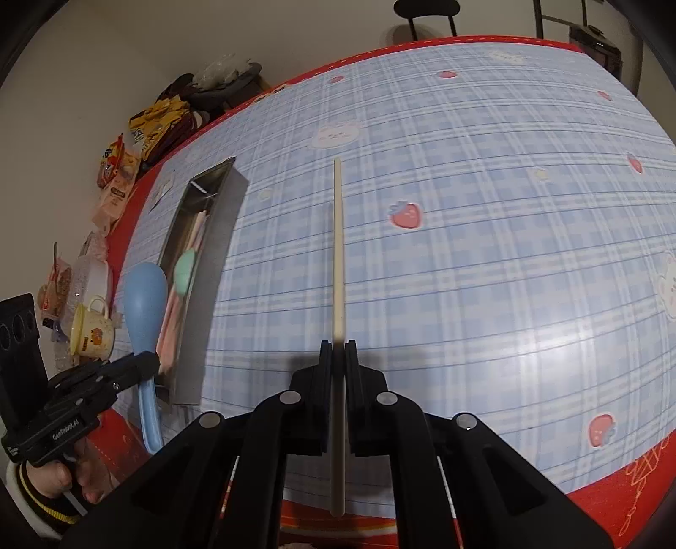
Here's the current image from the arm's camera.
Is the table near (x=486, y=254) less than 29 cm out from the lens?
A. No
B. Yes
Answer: B. Yes
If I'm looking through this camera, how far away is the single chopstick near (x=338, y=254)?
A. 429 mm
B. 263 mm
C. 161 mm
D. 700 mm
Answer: C. 161 mm
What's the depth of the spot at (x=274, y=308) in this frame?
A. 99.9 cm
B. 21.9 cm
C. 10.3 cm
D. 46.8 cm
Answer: B. 21.9 cm
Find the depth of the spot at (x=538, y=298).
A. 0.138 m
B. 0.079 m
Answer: A. 0.138 m
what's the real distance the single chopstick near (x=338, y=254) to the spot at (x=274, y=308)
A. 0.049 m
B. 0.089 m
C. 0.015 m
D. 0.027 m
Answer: B. 0.089 m
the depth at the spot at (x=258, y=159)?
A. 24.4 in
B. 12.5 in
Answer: B. 12.5 in
